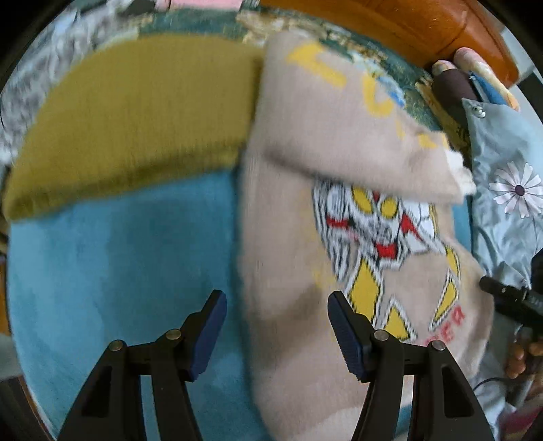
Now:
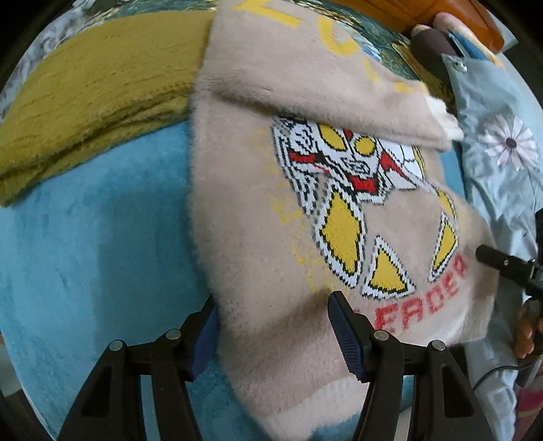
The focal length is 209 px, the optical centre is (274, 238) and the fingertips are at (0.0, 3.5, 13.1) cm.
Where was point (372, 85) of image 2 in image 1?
[401, 145]
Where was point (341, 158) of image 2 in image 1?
[368, 224]
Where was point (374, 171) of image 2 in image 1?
[395, 236]
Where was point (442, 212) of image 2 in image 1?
[448, 271]
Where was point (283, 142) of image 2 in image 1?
[322, 208]
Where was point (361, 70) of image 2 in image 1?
[393, 131]
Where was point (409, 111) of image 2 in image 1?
[430, 169]
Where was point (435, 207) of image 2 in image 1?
[442, 268]
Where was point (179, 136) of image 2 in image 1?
[226, 186]
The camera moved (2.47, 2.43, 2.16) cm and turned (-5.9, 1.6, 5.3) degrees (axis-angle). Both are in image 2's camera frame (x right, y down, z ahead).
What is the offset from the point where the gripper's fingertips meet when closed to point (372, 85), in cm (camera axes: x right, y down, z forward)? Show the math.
In image 1: (401, 145)
Lens distortion: too large to triangulate
Estimated depth ≈ 16.1 cm
Right of the camera ≈ 10.5 cm
Down from the camera ≈ -16.4 cm
From the fingertips = (right, down, depth) − fingertips = (10.5, -16.4, 16.1) − (0.0, 3.5, 13.1) = (10.5, -19.9, 3.0) cm
Between the fingers? no
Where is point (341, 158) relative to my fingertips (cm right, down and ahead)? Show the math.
In image 1: (368, 224)
Lens distortion: too large to triangulate
Estimated depth ≈ 15.2 cm
Right of the camera ≈ 5.3 cm
Down from the camera ≈ -6.3 cm
From the fingertips = (right, down, depth) − fingertips = (5.3, -6.3, 15.2) − (0.0, 3.5, 13.1) = (5.3, -9.8, 2.1) cm
Between the fingers? no
